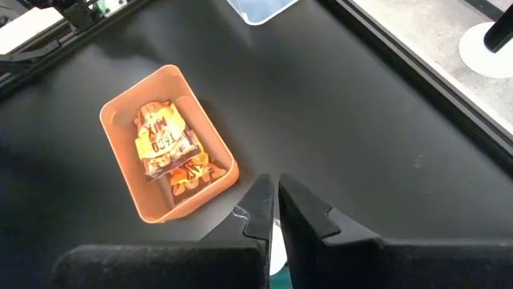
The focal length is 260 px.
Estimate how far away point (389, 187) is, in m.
0.32
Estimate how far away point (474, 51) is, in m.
1.20
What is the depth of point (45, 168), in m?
0.42
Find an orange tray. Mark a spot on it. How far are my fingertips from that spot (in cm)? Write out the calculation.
Where the fingertips would meet: at (280, 187), depth ~ 10.9 cm
Orange tray: at (164, 87), depth ~ 38.5 cm
Forward = object depth - fingertip depth = 38.5 - 10.9 = 27.6 cm
Right of the fingertips ~ -14.4 cm
Down from the fingertips ~ -10.1 cm
Straight-line distance = sqrt(forward**2 + right**2 + down**2) = sqrt(27.6**2 + (-14.4)**2 + (-10.1)**2) = 32.7 cm
